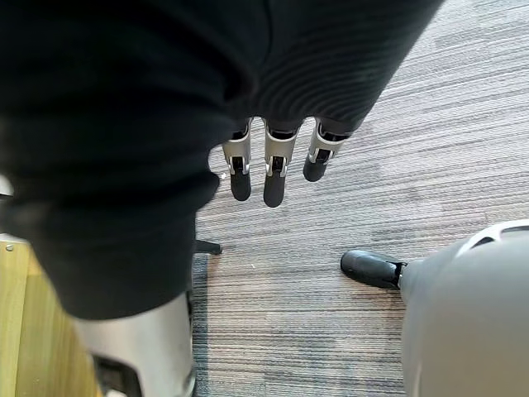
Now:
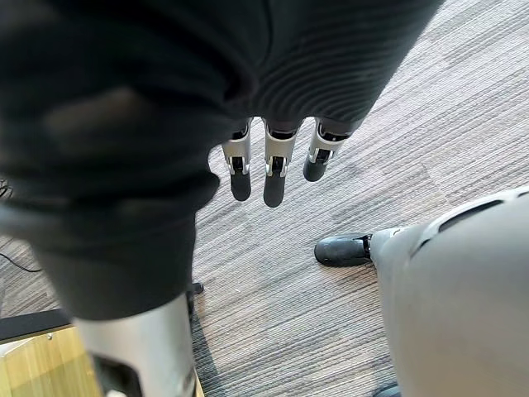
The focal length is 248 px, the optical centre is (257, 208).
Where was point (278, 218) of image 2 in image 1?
[318, 214]
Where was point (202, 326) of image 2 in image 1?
[208, 284]
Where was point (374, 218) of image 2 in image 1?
[414, 249]
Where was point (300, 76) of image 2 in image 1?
on the gripper
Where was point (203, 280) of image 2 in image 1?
[224, 244]
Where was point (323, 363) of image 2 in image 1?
[309, 362]
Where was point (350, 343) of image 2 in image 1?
[342, 355]
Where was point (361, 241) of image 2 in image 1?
[394, 266]
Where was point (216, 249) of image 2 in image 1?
[245, 220]
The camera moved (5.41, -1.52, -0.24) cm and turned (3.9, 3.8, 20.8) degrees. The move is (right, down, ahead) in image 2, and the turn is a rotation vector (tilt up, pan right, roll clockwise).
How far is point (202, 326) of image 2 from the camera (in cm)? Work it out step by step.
Match in image 1: (208, 284)
Lens distortion: small
Without the rotation = (208, 284) rotated by (-3.9, -3.8, -20.8) degrees = (224, 320)
Disparity in x = 224 - 202 = 22 px
Pixels from centre = 224 - 257 = -33 px
Depth = (focal length * move right - pixels from centre * move ahead) / disparity = (248 * 5.41 - (-33) * (-0.24)) / 22 = (1341.68 - 7.92) / 22 = 1333.76 / 22 = 60.6 cm
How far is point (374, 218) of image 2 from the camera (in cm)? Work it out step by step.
Match in image 1: (414, 249)
Lens distortion: small
Without the rotation = (414, 249) rotated by (-3.9, -3.8, -20.8) degrees = (400, 210)
Disparity in x = 400 - 374 = 26 px
Pixels from centre = 400 - 257 = 143 px
Depth = (focal length * move right - pixels from centre * move ahead) / disparity = (248 * 5.41 - 143 * (-0.24)) / 26 = (1341.68 - (-34.32)) / 26 = 1376 / 26 = 52.9 cm
